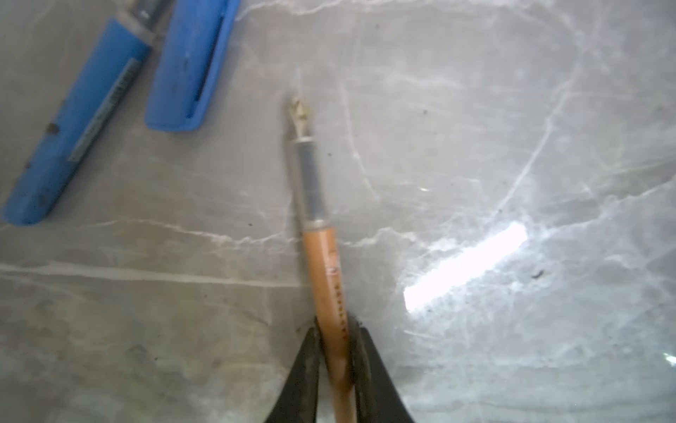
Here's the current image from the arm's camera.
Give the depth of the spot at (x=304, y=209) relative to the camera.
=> That's 91 mm.
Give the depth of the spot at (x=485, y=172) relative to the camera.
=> That's 92 mm.
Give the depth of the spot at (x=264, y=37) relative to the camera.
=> That's 88 mm.
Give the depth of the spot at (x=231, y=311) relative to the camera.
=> That's 97 mm.
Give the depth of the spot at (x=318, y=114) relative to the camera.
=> That's 91 mm.
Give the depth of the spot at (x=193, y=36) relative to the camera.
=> That's 79 mm.
